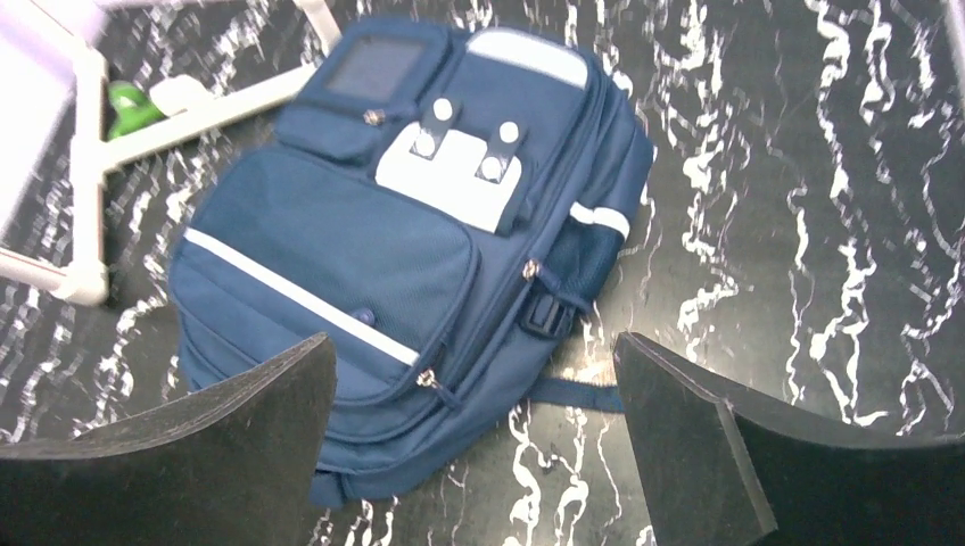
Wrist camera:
What is the separation between the fingertips and the bag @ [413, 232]? Roughly is fine. Approximately 9 inches.
Is the blue strap @ [558, 391] located at the right of the gripper, in this picture? Write 1 for yes and 0 for no. 1
How far is it, along the gripper's heading, from the fingertips to the blue strap @ [558, 391]? Roughly is fine. Approximately 5 inches.
